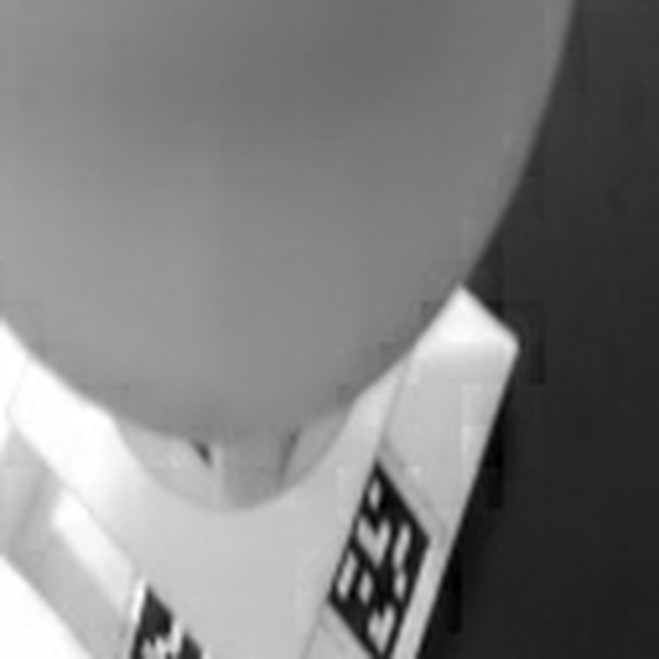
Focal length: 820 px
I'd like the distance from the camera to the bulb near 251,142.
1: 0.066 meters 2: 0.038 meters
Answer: 1
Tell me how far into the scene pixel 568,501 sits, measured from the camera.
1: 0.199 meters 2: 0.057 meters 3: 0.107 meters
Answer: 1
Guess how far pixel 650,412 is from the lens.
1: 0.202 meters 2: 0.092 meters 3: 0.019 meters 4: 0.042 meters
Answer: 1
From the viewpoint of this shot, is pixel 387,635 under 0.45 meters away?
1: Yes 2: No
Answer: 1
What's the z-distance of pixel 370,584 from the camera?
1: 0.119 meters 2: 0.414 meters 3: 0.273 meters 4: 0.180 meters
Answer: 4
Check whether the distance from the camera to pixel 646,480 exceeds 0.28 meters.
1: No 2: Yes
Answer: 1
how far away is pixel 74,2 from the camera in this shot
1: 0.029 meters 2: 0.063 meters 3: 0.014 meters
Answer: 2
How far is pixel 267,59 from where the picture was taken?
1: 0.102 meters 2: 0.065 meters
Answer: 2
